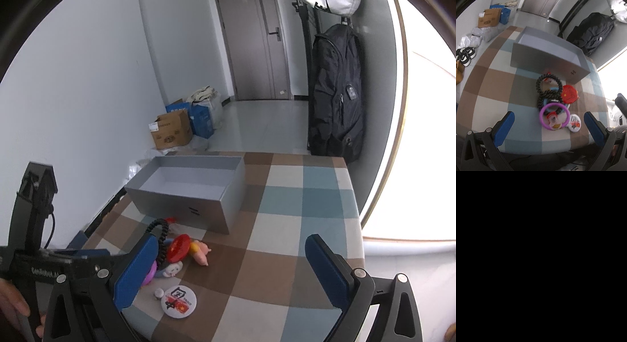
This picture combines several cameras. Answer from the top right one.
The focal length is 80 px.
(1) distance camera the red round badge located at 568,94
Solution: 0.161 m.
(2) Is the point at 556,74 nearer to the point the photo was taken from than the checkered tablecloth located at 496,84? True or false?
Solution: False.
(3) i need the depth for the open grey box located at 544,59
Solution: 0.147 m.
